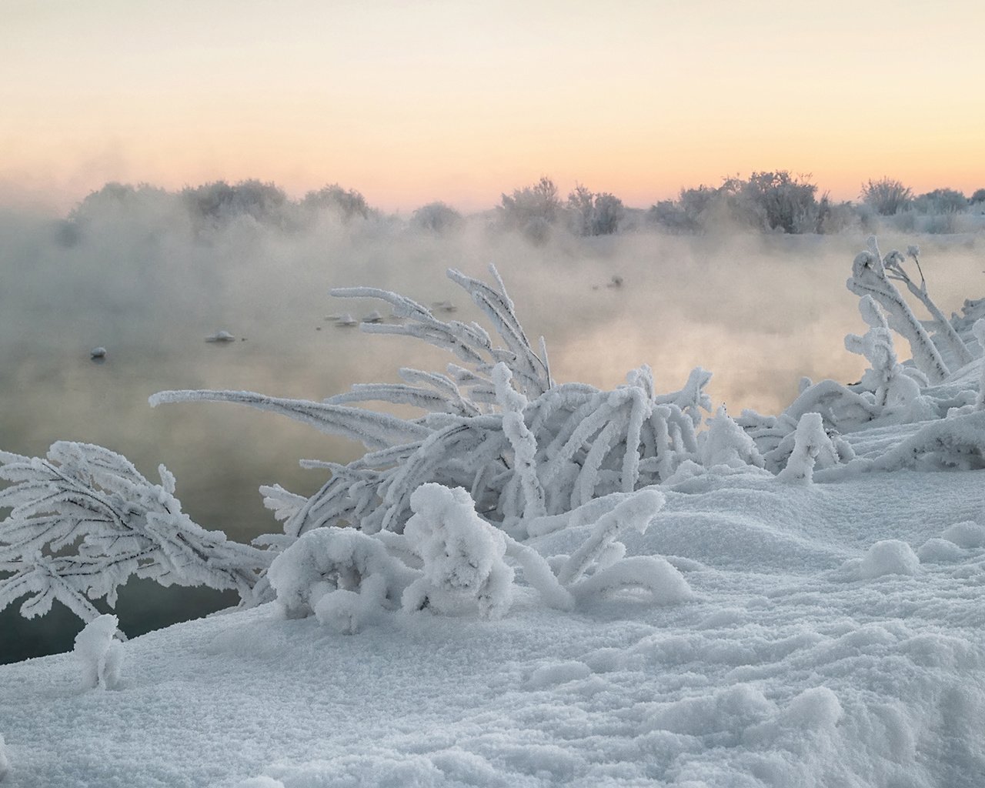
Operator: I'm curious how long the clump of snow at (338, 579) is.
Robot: Around 0.32 m.
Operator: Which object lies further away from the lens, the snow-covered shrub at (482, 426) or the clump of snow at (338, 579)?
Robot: The snow-covered shrub.
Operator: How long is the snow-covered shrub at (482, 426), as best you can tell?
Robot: Around 1.96 m.
